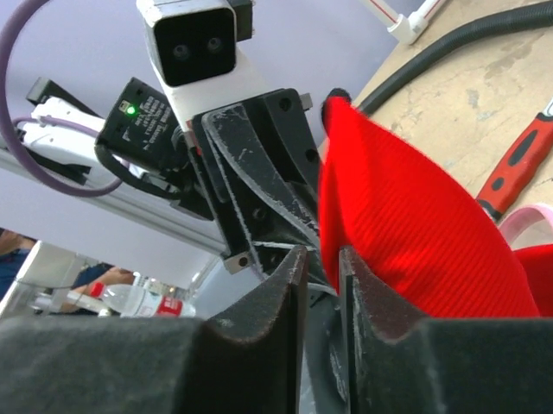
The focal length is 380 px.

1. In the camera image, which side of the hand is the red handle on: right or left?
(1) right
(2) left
1
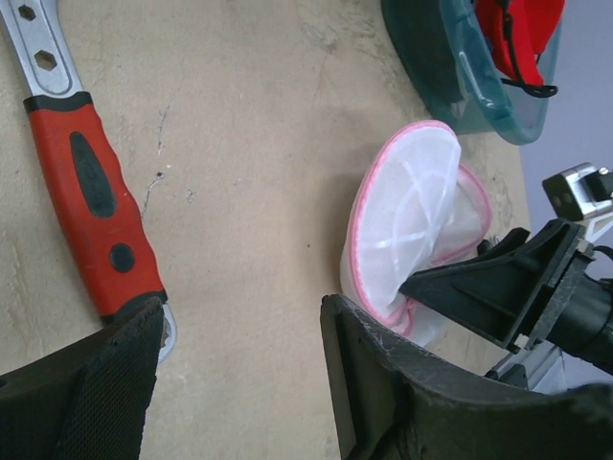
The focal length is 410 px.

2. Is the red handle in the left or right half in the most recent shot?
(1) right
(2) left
2
